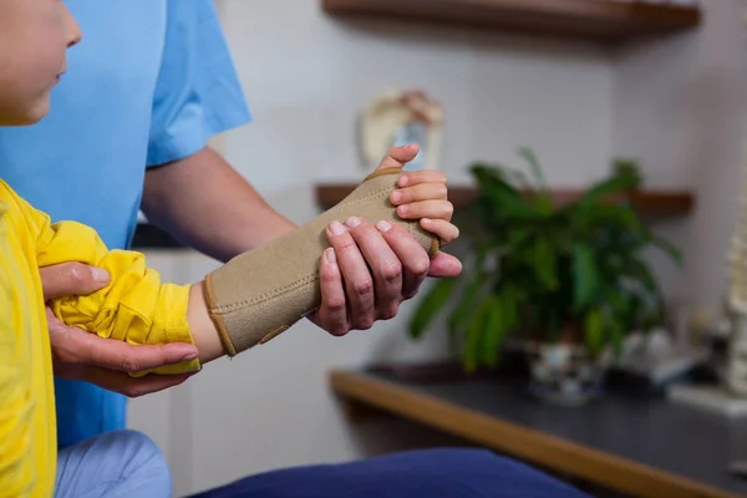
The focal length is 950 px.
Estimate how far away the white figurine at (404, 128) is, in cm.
204.7
